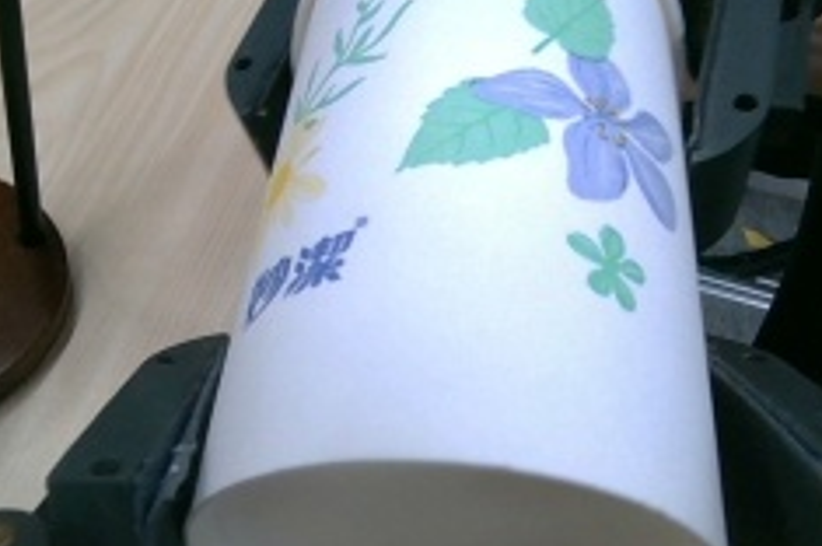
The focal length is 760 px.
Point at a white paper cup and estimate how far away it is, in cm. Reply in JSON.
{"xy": [456, 516], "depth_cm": 5.9}
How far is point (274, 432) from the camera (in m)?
0.06
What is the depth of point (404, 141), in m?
0.07
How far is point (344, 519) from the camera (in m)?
0.06
